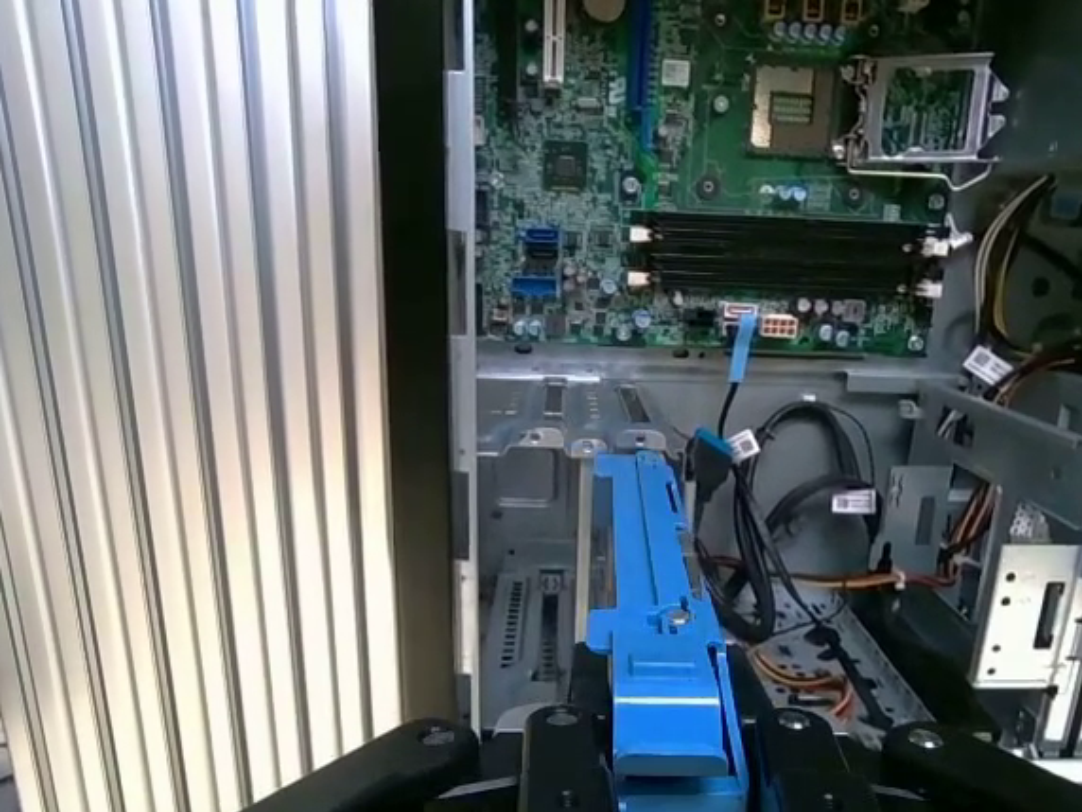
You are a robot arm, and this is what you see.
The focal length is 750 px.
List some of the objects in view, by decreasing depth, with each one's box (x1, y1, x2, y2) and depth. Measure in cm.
1. black cable bundle: [696, 384, 876, 644]; 38.7 cm
2. green motherboard: [475, 0, 974, 356]; 36.8 cm

